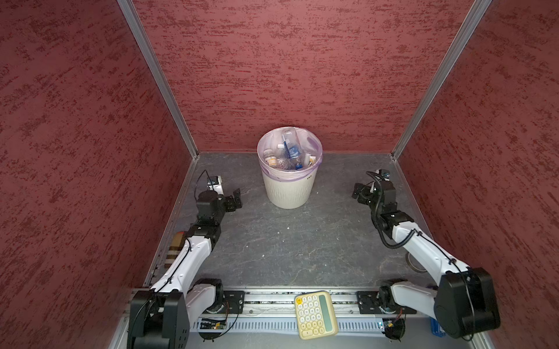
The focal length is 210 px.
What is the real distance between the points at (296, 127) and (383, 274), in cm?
69.0
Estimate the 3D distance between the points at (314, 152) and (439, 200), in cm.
59.1
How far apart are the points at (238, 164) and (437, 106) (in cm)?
101.2
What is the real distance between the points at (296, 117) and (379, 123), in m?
0.435
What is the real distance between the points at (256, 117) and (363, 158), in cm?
64.6
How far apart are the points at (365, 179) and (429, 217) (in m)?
0.335
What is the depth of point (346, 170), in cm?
116.0
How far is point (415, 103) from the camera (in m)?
1.019
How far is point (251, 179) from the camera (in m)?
1.119
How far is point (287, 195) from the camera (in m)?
0.906
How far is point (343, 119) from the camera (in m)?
1.083
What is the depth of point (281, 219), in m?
0.975
